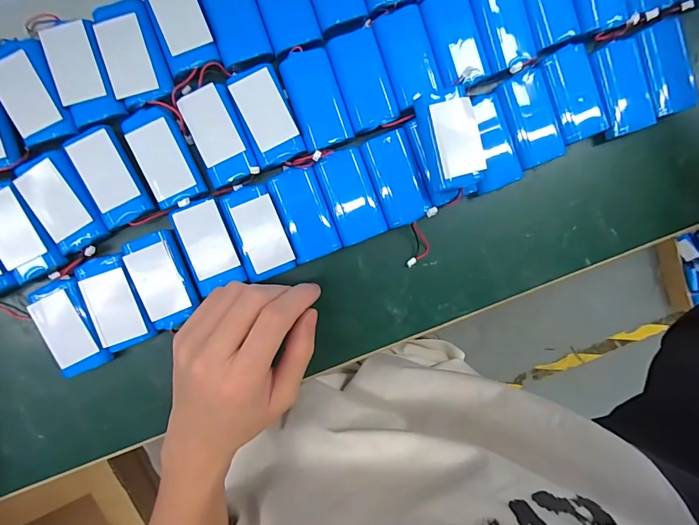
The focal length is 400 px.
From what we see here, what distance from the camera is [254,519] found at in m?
0.354

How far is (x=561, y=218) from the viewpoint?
33.3 centimetres

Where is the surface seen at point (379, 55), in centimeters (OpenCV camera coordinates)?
(2.1, -15.0, 29.7)

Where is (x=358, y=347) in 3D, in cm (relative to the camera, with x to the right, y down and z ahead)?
(0.6, 6.8, 31.9)

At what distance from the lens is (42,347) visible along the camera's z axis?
0.903 feet

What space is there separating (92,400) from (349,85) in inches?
11.91

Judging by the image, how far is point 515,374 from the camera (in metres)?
1.086

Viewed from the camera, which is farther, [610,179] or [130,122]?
[610,179]

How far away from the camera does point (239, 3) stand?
0.280 m

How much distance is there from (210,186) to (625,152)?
328mm

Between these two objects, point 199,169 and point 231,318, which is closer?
point 231,318

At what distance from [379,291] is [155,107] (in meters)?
0.210

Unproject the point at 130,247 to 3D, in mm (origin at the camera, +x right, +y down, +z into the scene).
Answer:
(-160, -11, 284)

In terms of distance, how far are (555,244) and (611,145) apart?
0.088m

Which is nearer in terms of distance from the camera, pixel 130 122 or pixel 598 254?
pixel 130 122

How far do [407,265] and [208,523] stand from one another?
245 millimetres

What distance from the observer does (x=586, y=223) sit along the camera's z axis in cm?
33.7

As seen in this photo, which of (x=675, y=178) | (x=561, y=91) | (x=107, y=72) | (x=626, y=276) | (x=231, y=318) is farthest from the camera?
(x=626, y=276)

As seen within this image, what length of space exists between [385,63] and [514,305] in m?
0.965

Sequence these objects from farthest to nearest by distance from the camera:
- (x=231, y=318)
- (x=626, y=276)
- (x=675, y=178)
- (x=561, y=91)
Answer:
(x=626, y=276), (x=675, y=178), (x=561, y=91), (x=231, y=318)

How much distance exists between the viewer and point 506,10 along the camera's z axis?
0.304 m

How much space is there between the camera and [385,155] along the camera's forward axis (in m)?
0.302

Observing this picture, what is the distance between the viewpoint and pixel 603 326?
43.73 inches
